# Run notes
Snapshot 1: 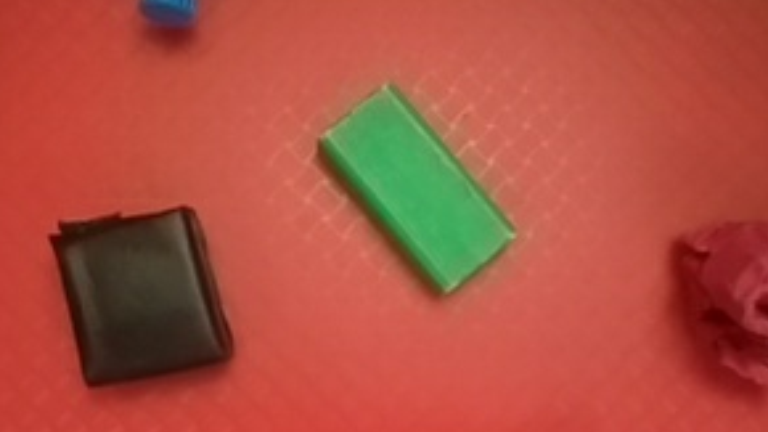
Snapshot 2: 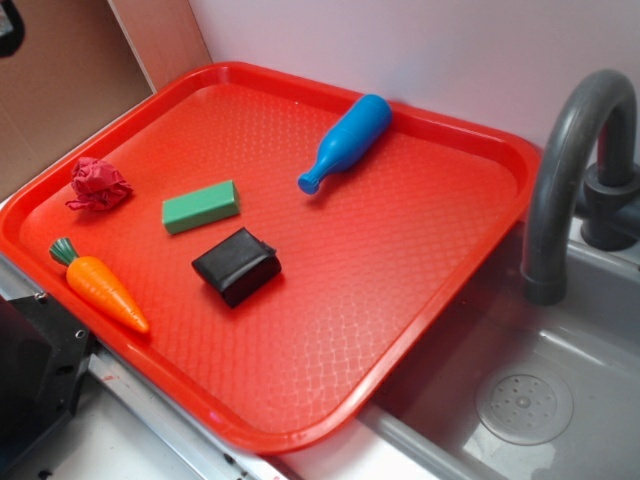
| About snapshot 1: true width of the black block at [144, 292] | 0.04 meters |
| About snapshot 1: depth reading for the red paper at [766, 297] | 0.23 meters |
